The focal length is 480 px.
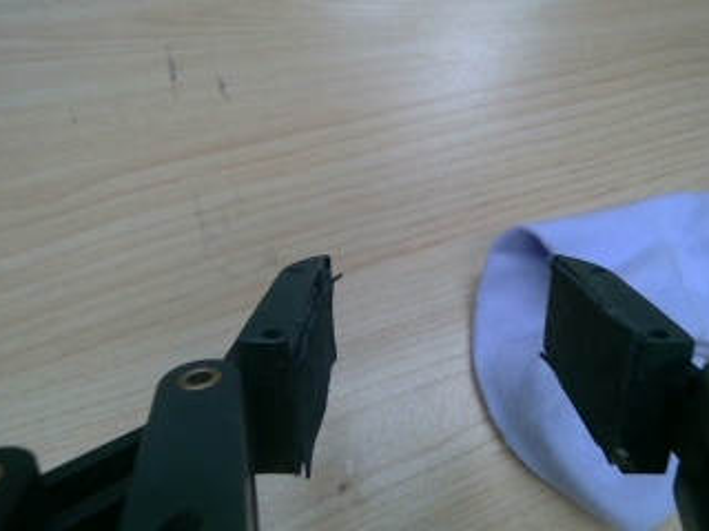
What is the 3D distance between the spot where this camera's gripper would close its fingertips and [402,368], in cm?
5.1

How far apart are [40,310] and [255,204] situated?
0.262 feet

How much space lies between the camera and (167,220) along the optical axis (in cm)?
18.7

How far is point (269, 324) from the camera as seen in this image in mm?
78

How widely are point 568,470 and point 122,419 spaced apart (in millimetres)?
130

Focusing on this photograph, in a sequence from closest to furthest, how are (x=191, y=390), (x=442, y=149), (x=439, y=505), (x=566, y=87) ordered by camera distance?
(x=191, y=390) < (x=439, y=505) < (x=442, y=149) < (x=566, y=87)

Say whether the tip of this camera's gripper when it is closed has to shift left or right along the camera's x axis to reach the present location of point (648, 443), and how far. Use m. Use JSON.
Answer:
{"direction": "right", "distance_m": 0.028}

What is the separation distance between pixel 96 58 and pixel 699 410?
271 mm

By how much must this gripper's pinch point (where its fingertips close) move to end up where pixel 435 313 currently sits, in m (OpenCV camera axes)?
(0.010, 0.009, 0.055)

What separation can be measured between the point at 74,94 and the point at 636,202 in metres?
0.245

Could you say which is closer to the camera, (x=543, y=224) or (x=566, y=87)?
(x=543, y=224)

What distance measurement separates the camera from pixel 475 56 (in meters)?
0.247

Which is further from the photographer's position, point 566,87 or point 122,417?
point 566,87

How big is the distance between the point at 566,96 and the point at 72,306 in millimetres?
232

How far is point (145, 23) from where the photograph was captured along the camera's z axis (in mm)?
253

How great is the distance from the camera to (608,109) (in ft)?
0.748

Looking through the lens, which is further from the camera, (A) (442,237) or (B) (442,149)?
(B) (442,149)

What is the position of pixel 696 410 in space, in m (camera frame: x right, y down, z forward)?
(0.048, 0.020, 0.064)

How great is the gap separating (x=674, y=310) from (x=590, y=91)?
135mm

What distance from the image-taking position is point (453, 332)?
0.535 feet

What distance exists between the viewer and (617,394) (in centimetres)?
7.2

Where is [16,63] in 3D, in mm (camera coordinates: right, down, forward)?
(-155, -94, 233)

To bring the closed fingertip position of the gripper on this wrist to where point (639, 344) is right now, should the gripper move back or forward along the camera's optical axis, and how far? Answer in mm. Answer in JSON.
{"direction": "back", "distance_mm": 45}

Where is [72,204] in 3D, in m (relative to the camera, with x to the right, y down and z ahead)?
(-0.106, -0.023, 0.189)

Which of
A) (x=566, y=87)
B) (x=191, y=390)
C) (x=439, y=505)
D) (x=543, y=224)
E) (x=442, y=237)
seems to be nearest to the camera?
(x=191, y=390)

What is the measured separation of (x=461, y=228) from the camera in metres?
0.187

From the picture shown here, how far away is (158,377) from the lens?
0.154m
